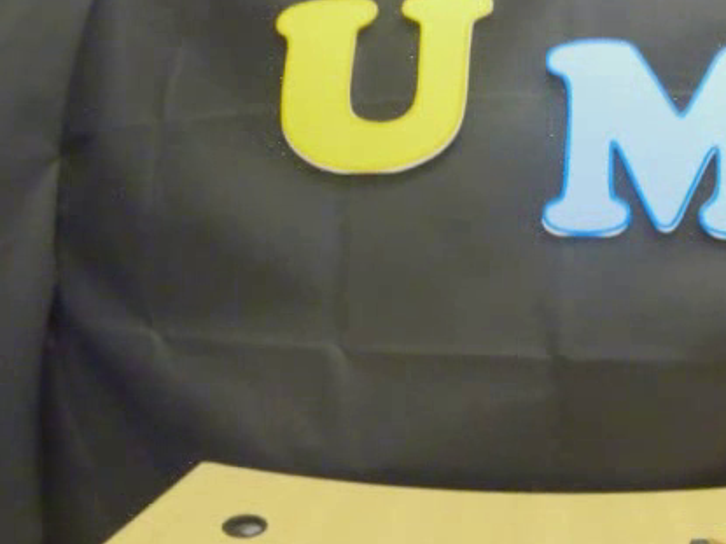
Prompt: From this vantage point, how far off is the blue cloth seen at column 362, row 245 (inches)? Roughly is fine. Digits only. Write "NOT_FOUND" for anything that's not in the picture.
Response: NOT_FOUND

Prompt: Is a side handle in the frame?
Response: no

